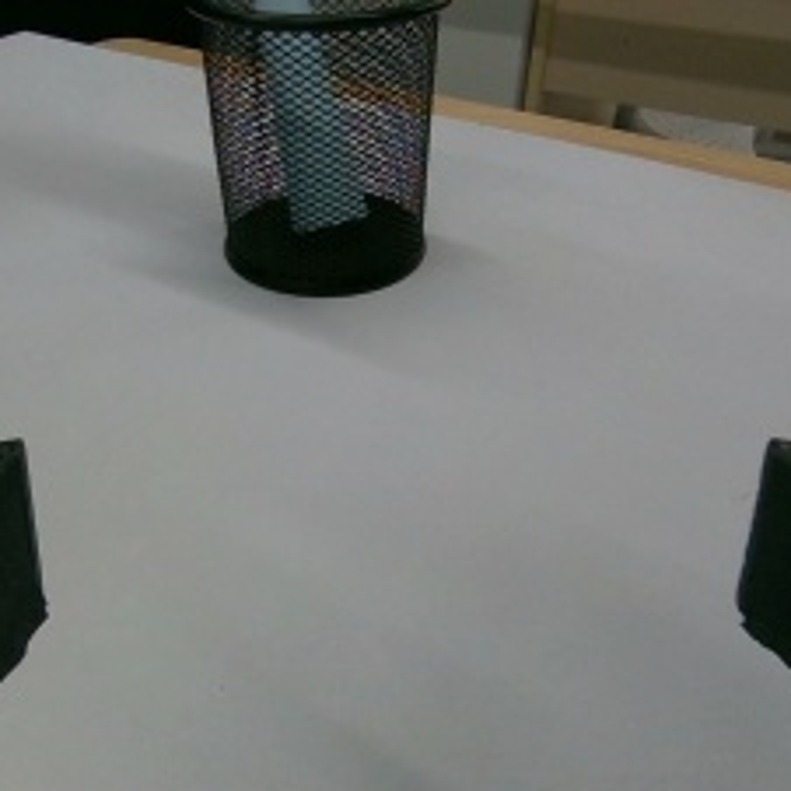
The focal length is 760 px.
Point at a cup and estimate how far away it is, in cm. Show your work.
Pixel: (323, 138)
Edges: (215, 148), (428, 148)
Span in the image = 428 - 215 = 213 px
Actual span ≈ 7.7 cm
Depth = focal length × actual span / span in the image = 760 × 7.7 / 213 = 27.5 cm
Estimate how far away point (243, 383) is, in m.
0.250
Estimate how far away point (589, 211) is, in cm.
34.3
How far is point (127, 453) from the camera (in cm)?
22.5
